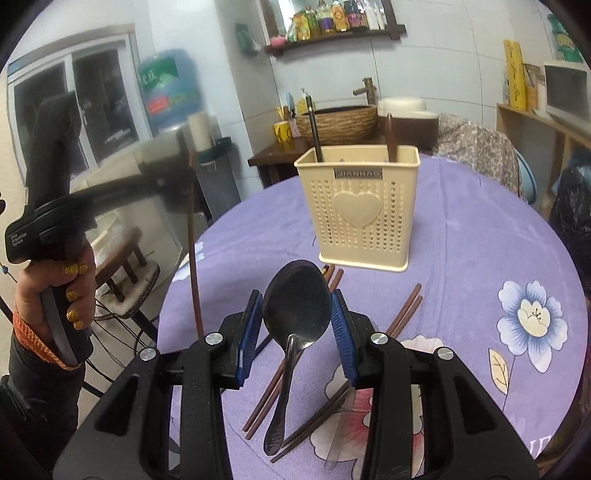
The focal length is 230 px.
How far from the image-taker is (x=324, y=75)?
0.991m

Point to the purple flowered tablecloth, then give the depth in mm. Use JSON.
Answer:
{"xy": [462, 259], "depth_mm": 266}

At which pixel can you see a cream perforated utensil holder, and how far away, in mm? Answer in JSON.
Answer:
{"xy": [360, 207], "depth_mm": 248}

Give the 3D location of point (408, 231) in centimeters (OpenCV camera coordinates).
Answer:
(13.3, -0.8, 24.6)

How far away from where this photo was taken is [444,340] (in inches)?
7.41

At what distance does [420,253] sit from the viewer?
0.298 meters

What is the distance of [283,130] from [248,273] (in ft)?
3.245

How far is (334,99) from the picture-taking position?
1.064 metres

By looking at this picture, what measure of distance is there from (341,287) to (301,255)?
9.2 centimetres

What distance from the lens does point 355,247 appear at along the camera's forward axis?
0.958 ft

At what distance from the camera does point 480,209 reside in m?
0.333

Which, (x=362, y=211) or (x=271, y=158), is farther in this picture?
(x=271, y=158)

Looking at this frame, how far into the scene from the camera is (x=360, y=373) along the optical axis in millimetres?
64

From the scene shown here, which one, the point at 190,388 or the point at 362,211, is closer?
the point at 190,388

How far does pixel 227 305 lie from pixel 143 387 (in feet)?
0.863

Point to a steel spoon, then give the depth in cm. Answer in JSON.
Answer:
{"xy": [296, 314], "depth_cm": 11.2}

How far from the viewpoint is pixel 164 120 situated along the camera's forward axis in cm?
79.8

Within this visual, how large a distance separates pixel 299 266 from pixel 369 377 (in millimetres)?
67

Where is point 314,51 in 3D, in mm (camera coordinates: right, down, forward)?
(95, -1003, 916)

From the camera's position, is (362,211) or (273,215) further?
(273,215)
